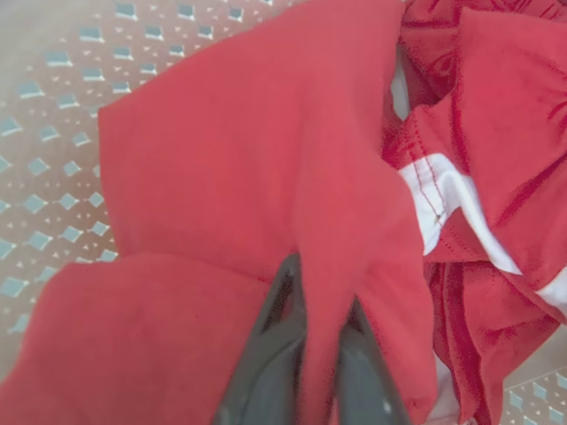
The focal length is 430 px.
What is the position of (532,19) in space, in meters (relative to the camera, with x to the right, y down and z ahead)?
(0.086, -0.067, 0.146)

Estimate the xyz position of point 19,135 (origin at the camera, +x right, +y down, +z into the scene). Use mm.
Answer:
(-88, -26, 149)

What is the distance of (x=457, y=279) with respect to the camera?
0.168 meters

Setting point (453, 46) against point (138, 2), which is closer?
point (138, 2)

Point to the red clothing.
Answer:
[273,145]

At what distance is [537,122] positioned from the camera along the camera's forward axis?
143 millimetres

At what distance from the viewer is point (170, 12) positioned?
0.153 meters

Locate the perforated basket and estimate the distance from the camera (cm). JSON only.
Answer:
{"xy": [34, 92], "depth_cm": 14.6}

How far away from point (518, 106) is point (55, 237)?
0.173 m

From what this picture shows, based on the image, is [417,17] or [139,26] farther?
[417,17]

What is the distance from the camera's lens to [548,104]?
0.142 meters

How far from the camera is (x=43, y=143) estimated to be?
159 millimetres

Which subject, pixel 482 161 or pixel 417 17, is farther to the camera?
pixel 417 17

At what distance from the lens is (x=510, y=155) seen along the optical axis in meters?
0.146

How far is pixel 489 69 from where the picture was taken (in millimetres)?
150

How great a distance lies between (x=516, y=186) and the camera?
144 millimetres

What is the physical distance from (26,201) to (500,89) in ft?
0.562

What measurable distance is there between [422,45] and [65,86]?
134 mm
